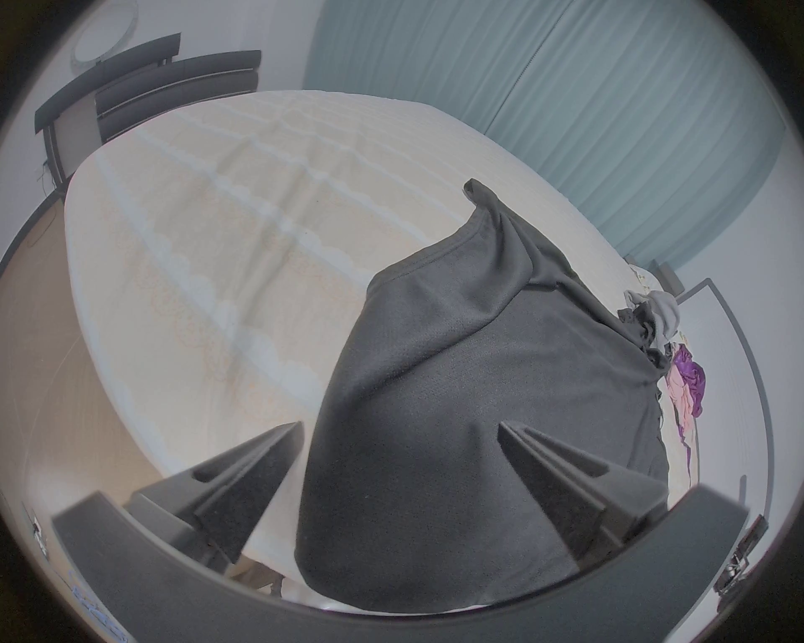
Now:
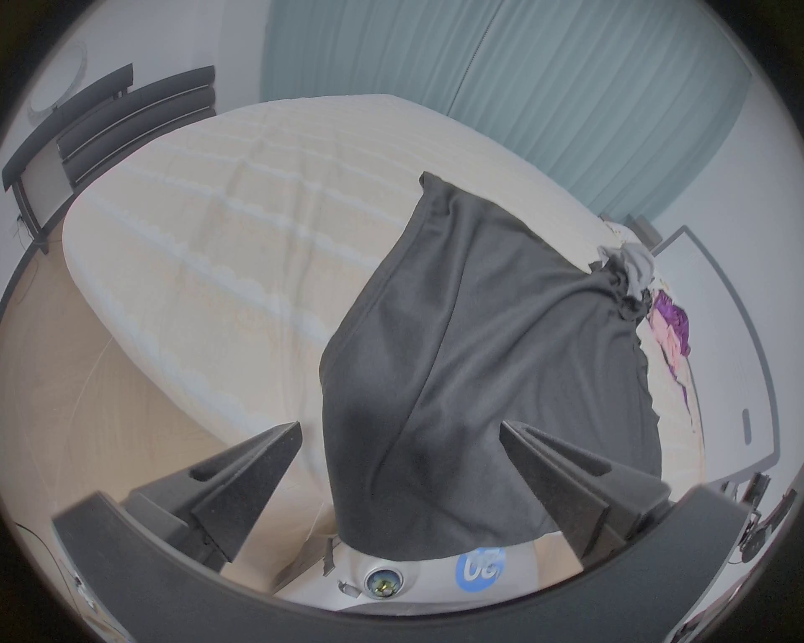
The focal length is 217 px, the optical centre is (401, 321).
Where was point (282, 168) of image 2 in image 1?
[289, 152]
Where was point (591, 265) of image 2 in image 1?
[620, 311]
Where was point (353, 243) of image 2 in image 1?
[346, 248]
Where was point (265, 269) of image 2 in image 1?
[225, 266]
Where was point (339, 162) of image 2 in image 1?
[357, 154]
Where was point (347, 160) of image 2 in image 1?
[366, 154]
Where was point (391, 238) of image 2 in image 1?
[398, 249]
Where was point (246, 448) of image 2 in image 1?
on the gripper
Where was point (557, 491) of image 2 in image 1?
on the gripper
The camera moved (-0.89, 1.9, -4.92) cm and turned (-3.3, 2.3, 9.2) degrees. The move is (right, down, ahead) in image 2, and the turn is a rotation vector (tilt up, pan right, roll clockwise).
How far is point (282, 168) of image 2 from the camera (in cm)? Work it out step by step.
Same point in image 1: (289, 152)
Lens distortion: too large to triangulate
Depth by eye: about 21.7 cm
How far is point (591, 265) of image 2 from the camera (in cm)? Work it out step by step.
Same point in image 1: (620, 311)
Lens distortion: too large to triangulate
Depth by eye: about 39.1 cm
